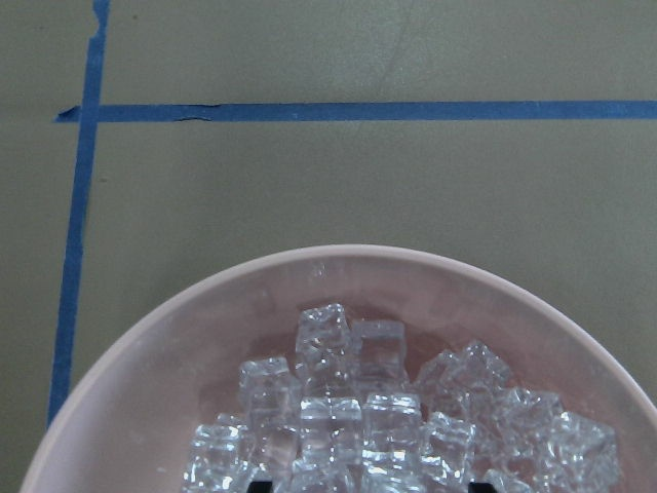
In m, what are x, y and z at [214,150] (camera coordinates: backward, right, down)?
(-0.257, -0.063, -0.051)

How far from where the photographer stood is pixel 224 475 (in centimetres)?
18.6

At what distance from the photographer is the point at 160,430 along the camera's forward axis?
18.6cm

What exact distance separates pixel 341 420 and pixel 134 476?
0.081 m

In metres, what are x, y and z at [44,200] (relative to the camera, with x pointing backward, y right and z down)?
(-0.257, -0.155, -0.024)

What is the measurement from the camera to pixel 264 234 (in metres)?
0.249

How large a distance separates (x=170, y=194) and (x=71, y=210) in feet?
0.179

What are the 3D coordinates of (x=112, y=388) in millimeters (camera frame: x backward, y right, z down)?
(-150, -69, 45)

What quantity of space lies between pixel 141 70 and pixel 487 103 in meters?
0.192

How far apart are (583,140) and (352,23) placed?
140 mm

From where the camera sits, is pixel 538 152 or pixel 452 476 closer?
pixel 452 476

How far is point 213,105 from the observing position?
0.857 ft

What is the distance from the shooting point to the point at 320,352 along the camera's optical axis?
7.68 inches

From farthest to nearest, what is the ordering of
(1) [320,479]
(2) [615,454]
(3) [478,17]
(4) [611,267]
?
1. (3) [478,17]
2. (4) [611,267]
3. (1) [320,479]
4. (2) [615,454]

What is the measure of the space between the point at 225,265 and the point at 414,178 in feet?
0.358

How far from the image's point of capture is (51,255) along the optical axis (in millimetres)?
252

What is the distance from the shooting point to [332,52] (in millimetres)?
263

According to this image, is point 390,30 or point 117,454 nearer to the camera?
point 117,454

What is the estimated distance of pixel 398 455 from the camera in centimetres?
18.2

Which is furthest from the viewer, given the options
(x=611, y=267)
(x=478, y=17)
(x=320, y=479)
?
(x=478, y=17)

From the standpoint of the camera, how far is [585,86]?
10.00 inches

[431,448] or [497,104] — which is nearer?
[431,448]

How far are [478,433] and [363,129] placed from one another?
6.21 inches
